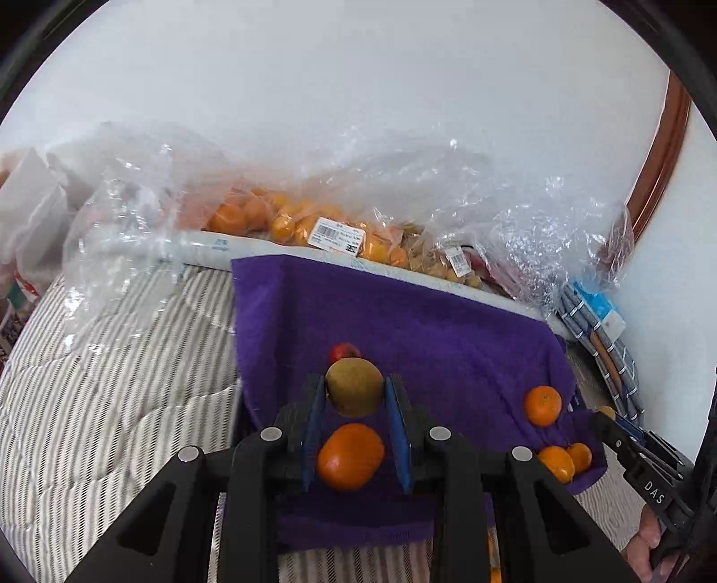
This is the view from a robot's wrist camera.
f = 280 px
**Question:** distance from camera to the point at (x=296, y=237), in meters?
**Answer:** It's roughly 0.297 m from the lens.

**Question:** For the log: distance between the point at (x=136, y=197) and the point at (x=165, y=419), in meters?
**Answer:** The distance is about 0.184 m.

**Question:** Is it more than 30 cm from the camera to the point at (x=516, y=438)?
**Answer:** no

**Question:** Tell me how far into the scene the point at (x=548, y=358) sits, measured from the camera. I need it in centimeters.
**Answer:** Maybe 26.8 cm.

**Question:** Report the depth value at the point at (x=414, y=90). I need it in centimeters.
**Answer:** It's roughly 26.2 cm from the lens.

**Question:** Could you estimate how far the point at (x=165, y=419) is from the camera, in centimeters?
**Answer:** Looks like 13.6 cm.

